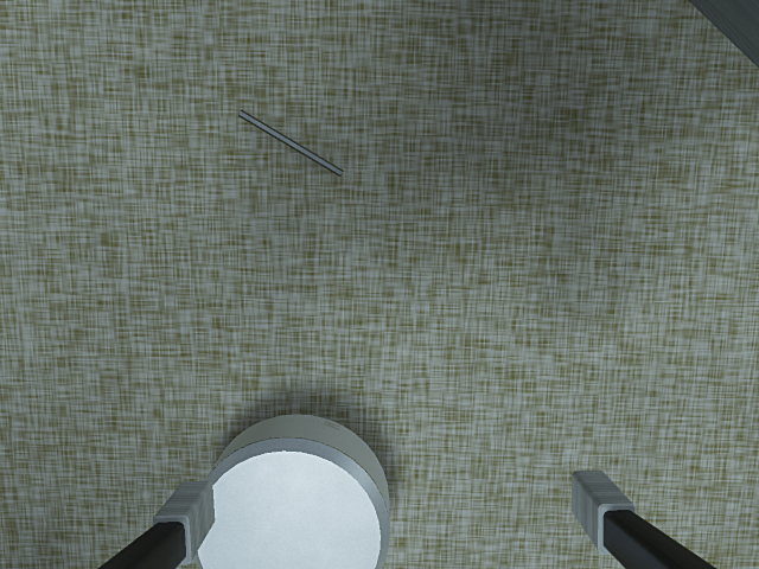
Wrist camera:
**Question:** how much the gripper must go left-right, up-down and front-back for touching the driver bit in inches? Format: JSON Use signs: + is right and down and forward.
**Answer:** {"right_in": -1.7, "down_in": -4.6, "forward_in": 3.3}

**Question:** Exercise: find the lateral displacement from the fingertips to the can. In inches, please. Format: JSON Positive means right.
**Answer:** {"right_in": -1.5}

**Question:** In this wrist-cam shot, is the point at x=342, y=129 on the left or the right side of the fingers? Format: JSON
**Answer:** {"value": "left"}

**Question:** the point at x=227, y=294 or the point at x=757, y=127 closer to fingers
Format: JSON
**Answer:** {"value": "point at x=227, y=294"}

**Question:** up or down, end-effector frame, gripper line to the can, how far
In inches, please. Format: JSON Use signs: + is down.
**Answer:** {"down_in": 1.2}

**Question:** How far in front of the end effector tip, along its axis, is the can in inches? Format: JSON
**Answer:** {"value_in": 2.3}

